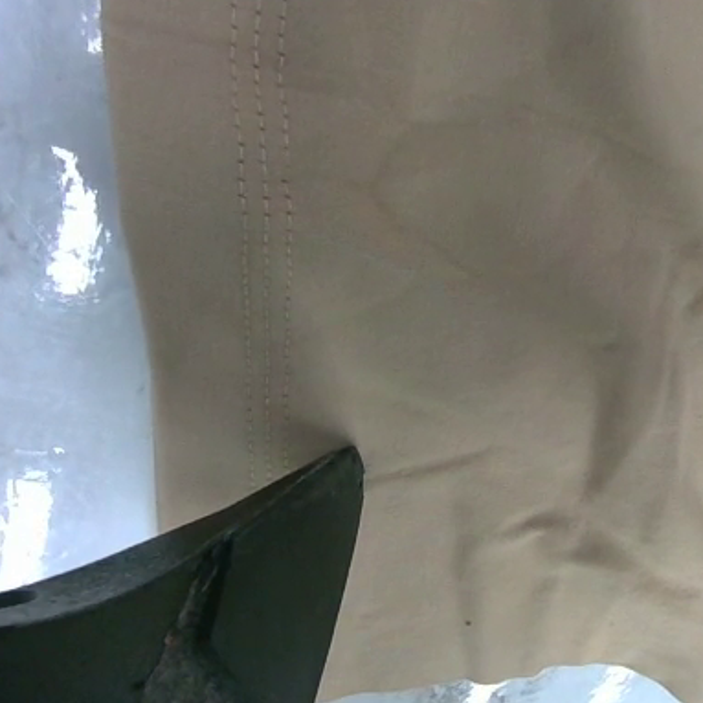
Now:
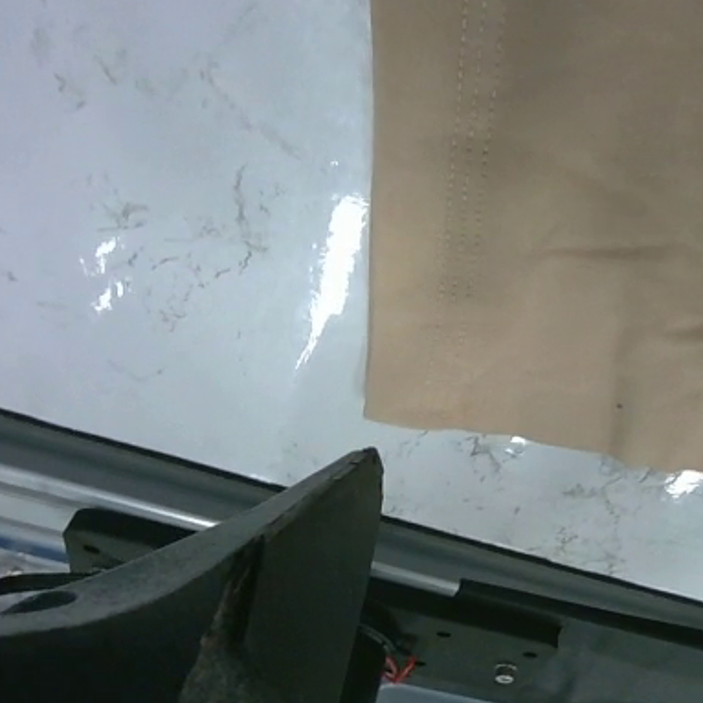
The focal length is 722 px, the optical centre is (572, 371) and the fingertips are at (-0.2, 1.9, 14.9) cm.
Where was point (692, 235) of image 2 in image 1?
[510, 437]
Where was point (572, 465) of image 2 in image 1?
out of view
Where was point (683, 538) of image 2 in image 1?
out of view
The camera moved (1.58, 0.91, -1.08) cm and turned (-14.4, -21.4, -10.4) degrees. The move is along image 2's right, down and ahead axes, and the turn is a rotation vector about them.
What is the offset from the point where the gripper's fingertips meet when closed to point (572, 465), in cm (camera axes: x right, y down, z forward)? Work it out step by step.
In image 1: out of view, so can't triangulate
Depth: about 22.8 cm
Right of the camera = (x - centre x) * depth / focal length = (572 - 572) * 22.8 / 722 = 0.0 cm
Down from the camera = (y - centre y) * depth / focal length = (465 - 371) * 22.8 / 722 = 3.0 cm
Offset = (right, down, depth) - fingertips = (0.0, 3.0, 22.8) - (-0.2, 1.9, 14.9) = (0.2, 1.1, 7.9) cm
If I closed now, would that point be between the fingertips? no
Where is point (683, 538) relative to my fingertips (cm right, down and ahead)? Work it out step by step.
In image 1: out of view, so can't triangulate
Depth: about 25.6 cm
Right of the camera = (x - centre x) * depth / focal length = (683 - 572) * 25.6 / 722 = 3.9 cm
Down from the camera = (y - centre y) * depth / focal length = (538 - 371) * 25.6 / 722 = 5.9 cm
Offset = (right, down, depth) - fingertips = (3.9, 5.9, 25.6) - (-0.2, 1.9, 14.9) = (4.1, 4.0, 10.7) cm
If I closed now, would that point be between the fingertips? no
